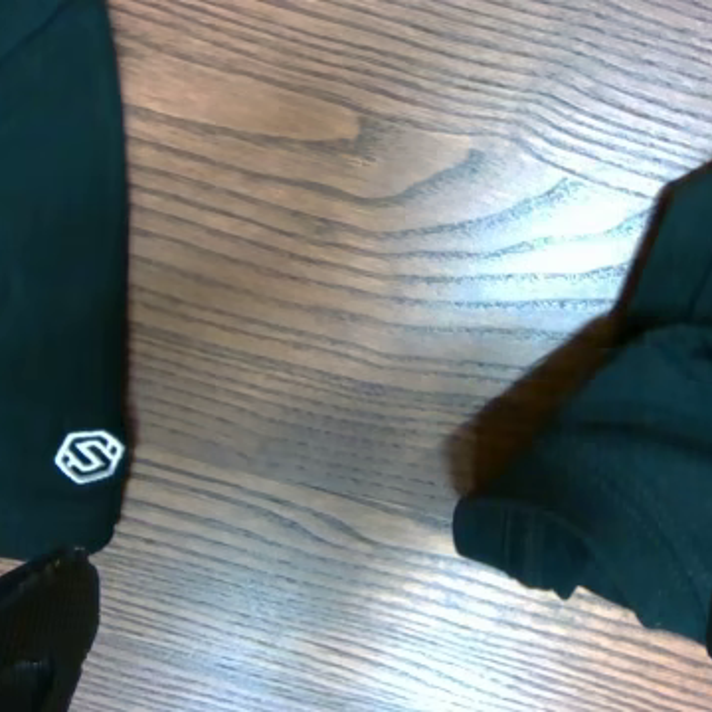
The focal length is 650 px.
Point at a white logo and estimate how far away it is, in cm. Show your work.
Location: (91, 453)
Opposite edges: (56, 457), (121, 457)
Apparent size = 121 - 56 = 65 px
Physical size ≈ 1.9 cm
Distance = focal length × physical size / apparent size = 650 × 1.9 / 65 = 19.0 cm
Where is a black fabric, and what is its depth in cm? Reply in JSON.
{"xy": [6, 206], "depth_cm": 19.8}
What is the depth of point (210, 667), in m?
0.229
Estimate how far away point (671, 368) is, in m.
0.206
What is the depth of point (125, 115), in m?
0.199
